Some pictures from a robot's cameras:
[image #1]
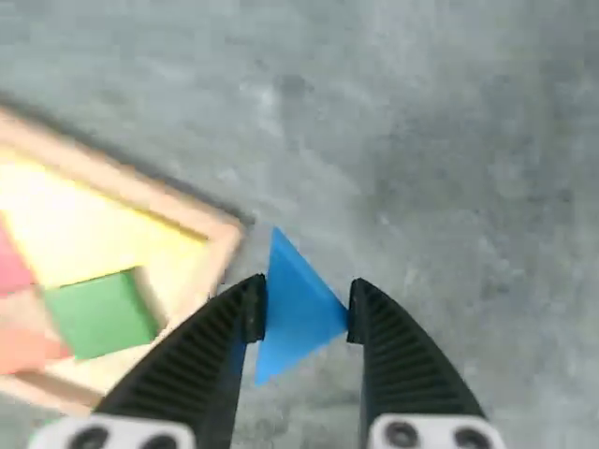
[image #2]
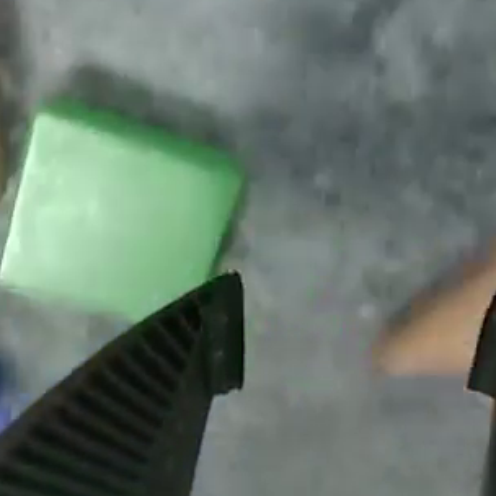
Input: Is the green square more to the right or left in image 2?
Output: left
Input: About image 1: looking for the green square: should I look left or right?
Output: left
